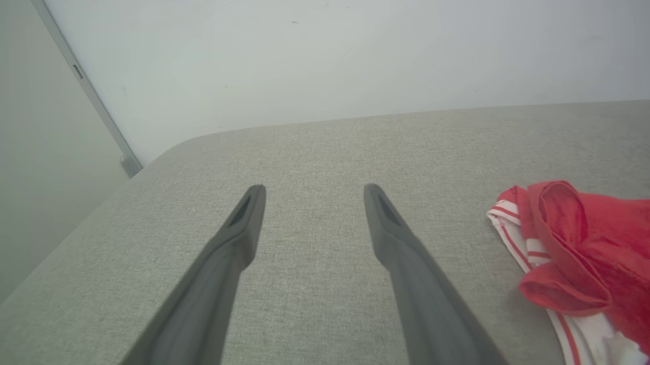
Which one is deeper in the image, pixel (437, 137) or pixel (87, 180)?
Pixel (87, 180).
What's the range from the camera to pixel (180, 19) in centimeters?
57.0 centimetres.
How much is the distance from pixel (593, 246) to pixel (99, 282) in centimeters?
39.7 centimetres.
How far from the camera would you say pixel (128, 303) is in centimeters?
20.6 centimetres.
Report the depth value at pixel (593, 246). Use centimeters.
14.0 centimetres.
